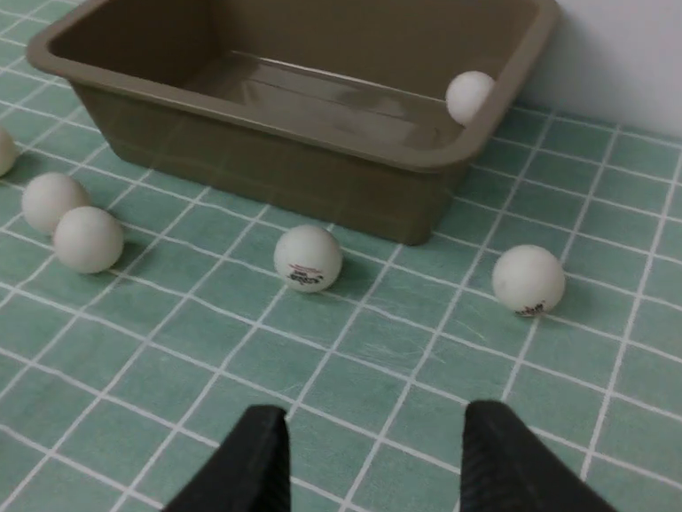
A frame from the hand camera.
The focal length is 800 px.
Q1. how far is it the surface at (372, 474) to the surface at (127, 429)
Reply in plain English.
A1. That's roughly 5.2 in.

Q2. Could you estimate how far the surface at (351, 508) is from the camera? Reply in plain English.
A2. Around 15.3 in.

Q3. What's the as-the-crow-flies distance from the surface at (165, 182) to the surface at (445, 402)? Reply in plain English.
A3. Estimated: 10.2 in.

